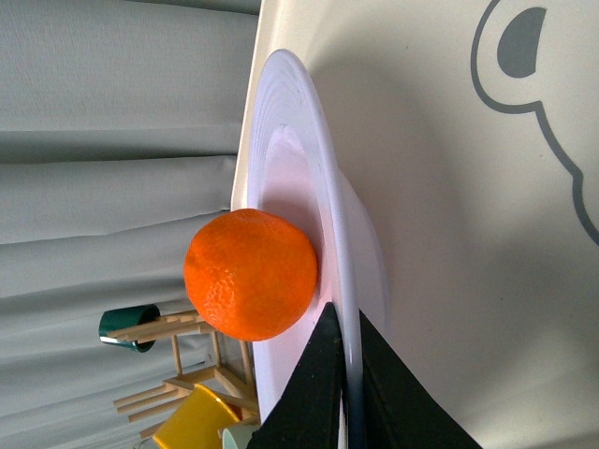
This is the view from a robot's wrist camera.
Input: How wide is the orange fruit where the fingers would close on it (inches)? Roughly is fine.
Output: Approx. 2 inches.
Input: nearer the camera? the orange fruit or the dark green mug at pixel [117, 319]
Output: The orange fruit.
